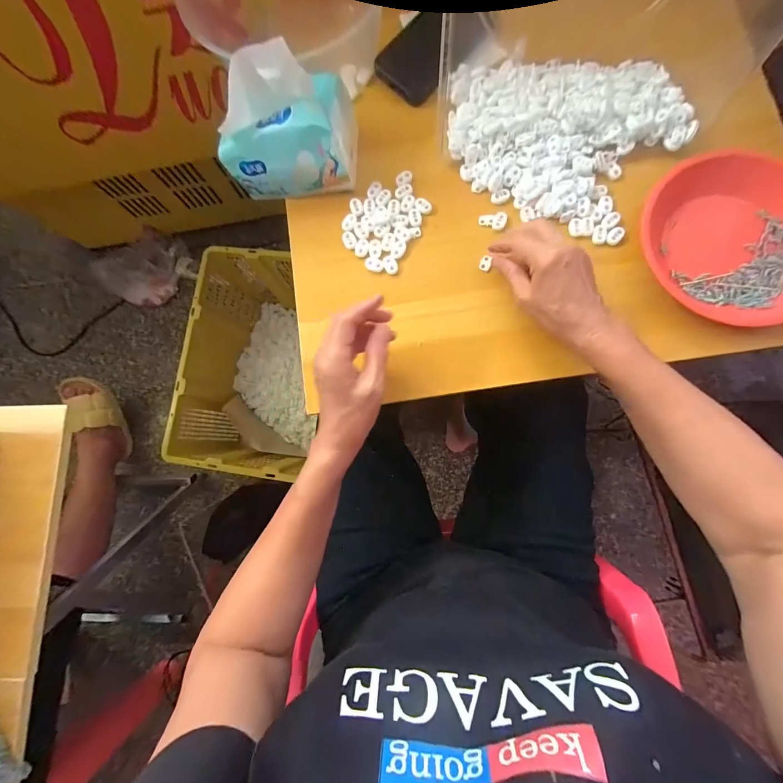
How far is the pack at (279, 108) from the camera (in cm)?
38.0
